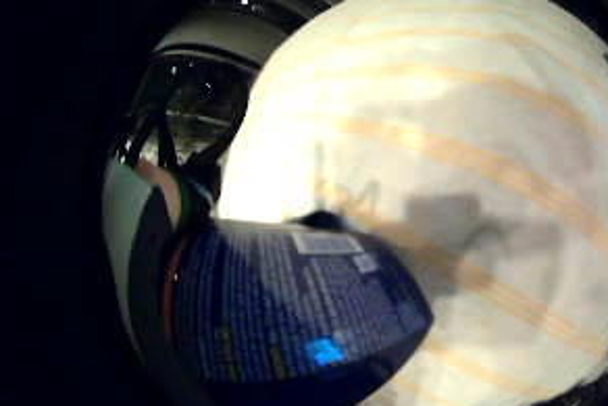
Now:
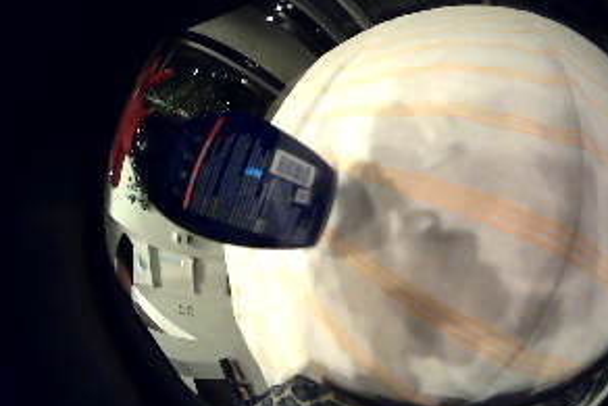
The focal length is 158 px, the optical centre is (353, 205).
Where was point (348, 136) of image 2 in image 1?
[250, 129]
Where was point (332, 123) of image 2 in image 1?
[249, 122]
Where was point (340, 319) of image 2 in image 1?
[243, 191]
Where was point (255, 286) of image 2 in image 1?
[229, 202]
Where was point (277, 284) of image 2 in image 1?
[234, 193]
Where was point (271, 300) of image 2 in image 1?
[233, 202]
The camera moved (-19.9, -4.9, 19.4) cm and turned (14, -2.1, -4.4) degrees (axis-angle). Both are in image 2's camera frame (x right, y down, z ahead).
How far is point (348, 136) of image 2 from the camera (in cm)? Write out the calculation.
In image 1: (250, 129)
Lens distortion: too large to triangulate
Estimated depth ≈ 12.8 cm
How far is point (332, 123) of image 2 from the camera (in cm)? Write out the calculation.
In image 1: (249, 122)
Lens distortion: too large to triangulate
Estimated depth ≈ 15.3 cm
